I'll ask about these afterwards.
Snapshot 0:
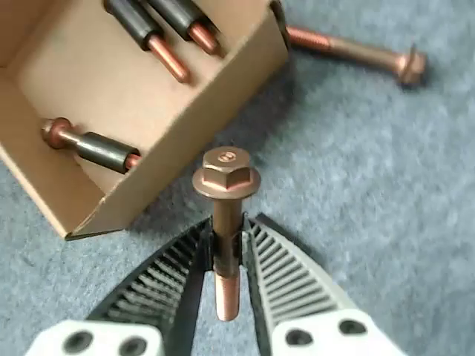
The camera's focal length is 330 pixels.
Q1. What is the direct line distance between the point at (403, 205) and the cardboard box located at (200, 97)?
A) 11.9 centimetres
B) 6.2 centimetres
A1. A)

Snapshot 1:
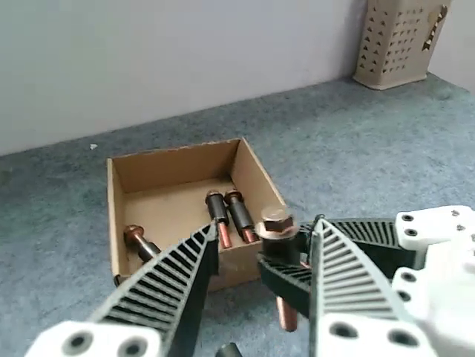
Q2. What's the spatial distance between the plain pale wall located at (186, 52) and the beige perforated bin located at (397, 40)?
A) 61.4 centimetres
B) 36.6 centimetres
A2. B)

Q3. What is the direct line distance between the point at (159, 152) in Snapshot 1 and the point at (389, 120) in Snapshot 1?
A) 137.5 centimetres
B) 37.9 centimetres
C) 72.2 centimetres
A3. B)

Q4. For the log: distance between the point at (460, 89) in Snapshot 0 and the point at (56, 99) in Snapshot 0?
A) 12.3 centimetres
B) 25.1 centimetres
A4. B)

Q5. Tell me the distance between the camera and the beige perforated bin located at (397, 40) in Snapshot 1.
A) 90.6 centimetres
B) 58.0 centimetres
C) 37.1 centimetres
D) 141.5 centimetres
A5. B)

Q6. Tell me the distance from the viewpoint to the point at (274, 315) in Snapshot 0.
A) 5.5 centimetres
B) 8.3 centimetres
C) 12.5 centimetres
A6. B)

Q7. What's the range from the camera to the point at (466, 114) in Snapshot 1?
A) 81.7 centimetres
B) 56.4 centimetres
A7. B)

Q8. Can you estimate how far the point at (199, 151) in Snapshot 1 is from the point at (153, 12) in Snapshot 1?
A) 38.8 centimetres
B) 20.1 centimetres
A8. B)

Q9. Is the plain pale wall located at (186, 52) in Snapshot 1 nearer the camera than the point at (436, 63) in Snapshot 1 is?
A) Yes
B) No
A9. A)

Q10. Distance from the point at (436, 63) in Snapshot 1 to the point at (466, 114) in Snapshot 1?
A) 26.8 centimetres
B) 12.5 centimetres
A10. A)

